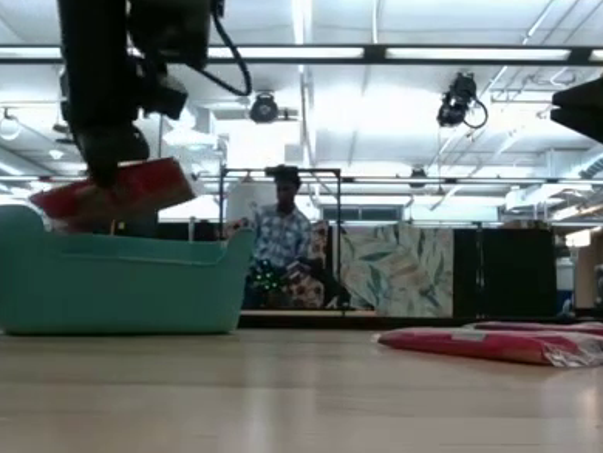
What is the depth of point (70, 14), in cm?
42.7
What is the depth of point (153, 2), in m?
0.431
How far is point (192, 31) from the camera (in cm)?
44.5
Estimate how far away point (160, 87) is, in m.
0.494
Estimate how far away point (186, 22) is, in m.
0.440
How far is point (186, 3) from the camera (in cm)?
43.7
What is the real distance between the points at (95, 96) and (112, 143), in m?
0.066
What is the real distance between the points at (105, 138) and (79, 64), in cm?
7.7
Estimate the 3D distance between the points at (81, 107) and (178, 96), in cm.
9.1
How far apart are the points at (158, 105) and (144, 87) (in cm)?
2.3
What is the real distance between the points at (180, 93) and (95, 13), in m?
0.103
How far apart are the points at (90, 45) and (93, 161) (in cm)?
10.2
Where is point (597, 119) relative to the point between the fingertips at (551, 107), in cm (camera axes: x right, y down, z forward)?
4.0, 1.3, -0.4
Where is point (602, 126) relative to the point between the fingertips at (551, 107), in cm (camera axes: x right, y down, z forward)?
4.3, 1.9, -0.8
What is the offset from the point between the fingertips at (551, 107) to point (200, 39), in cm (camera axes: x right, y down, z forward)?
-32.1, -5.6, -1.6
